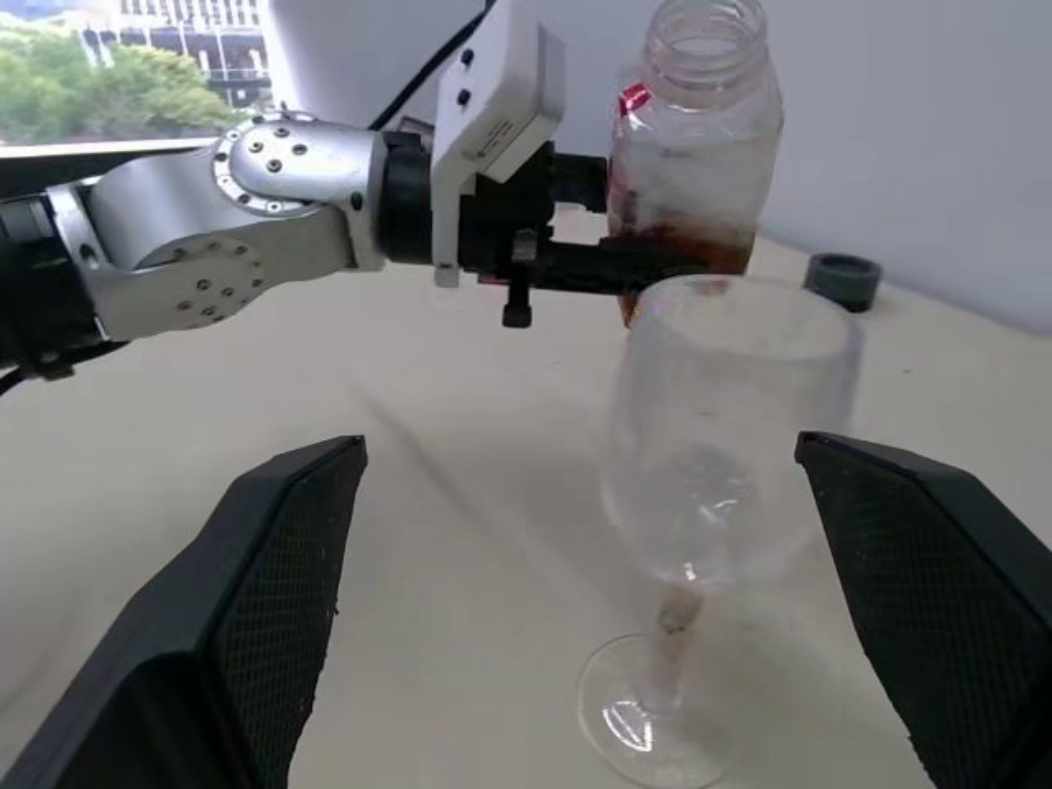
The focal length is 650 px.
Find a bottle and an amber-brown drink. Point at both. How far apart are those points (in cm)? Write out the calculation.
Bottle: at (691, 132), depth ~ 22.4 cm
Amber-brown drink: at (725, 257), depth ~ 26.1 cm
Gap in the image plane ~ 4.3 cm
Depth gap = 26.1 - 22.4 = 3.7 cm
Straight-line distance = sqrt(gap in the image plane**2 + depth gap**2) = sqrt(4.3**2 + 3.7**2) = 5.7 cm
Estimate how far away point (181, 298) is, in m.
0.256
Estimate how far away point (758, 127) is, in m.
0.222
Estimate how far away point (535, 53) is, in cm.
20.5
